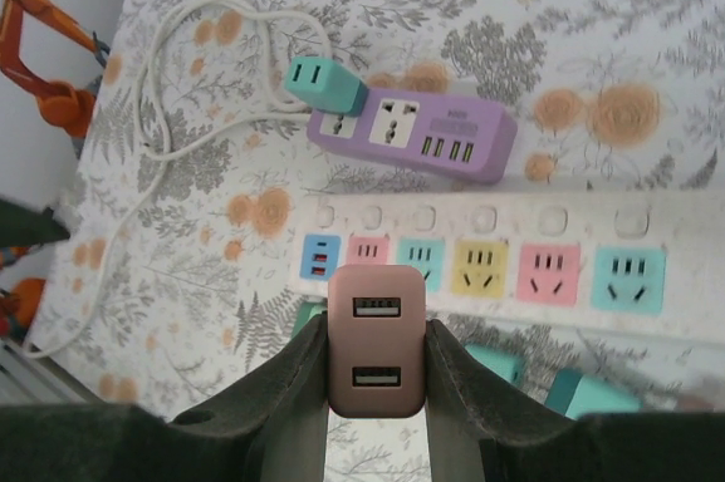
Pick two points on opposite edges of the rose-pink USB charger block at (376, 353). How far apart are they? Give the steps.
Physical span: about 4.0 cm
Endpoints: (376, 265), (376, 417)
Span in the image = 417 - 265 = 152 px
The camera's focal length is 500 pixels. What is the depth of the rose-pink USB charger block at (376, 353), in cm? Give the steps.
Depth = focal length * physical span / span in the image = 500 * 4.0 / 152 = 13.2 cm
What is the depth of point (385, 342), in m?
0.13
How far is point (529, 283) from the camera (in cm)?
28.7
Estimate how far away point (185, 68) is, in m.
0.55
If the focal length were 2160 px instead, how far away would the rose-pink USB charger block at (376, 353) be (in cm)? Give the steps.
Depth = focal length * physical span / span in the image = 2160 * 4.0 / 152 = 56.8 cm
